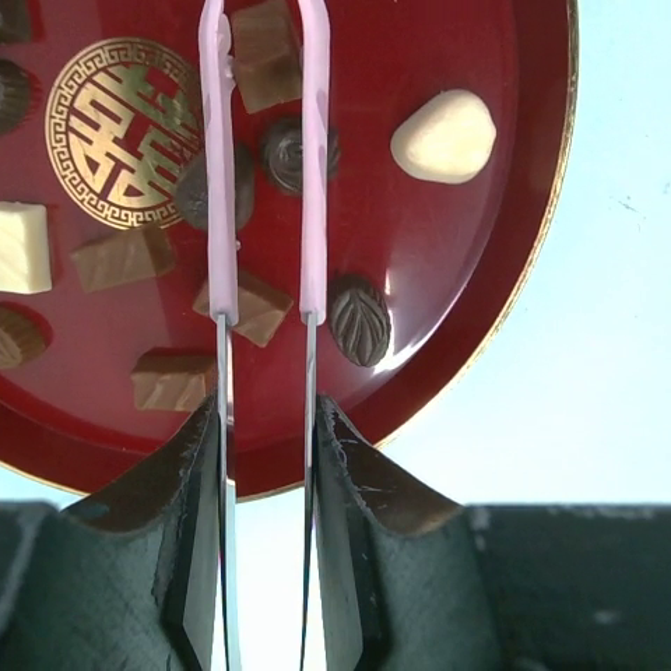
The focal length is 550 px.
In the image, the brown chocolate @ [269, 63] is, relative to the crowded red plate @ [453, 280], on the left.
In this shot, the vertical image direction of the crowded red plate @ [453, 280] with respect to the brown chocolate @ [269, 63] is down.
